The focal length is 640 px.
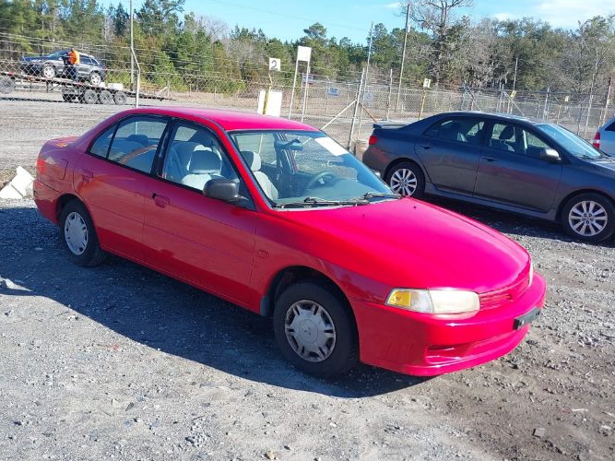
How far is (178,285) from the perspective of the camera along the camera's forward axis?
5683 millimetres

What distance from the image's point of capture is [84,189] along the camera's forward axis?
18.5 ft

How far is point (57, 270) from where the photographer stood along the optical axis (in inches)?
229

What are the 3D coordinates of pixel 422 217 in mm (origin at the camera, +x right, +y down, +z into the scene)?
(848, -99, 4728)

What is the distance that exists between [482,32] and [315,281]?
5759 cm

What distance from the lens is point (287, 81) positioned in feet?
114

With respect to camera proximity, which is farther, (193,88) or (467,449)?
(193,88)

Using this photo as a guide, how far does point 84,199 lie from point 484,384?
3712mm

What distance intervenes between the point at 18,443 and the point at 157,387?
888mm

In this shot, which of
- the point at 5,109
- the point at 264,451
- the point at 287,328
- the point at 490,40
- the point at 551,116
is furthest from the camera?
the point at 490,40

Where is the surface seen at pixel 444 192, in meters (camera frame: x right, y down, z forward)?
(2.01, -0.56, 9.43)

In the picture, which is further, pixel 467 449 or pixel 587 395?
pixel 587 395

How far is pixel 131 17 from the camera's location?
93.1 feet

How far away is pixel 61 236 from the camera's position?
6155mm

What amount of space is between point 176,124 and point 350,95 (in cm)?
3019

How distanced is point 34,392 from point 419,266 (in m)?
2.42

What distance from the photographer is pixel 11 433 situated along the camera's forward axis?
10.7ft

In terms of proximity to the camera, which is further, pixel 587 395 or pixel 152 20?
pixel 152 20

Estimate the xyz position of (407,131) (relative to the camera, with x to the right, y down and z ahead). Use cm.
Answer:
(154, -153, 989)

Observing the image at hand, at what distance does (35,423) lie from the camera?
11.1 feet

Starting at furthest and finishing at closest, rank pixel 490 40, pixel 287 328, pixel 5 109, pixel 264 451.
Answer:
pixel 490 40 > pixel 5 109 > pixel 287 328 > pixel 264 451

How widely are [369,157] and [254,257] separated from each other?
618 cm

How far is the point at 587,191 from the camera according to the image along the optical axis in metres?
8.41
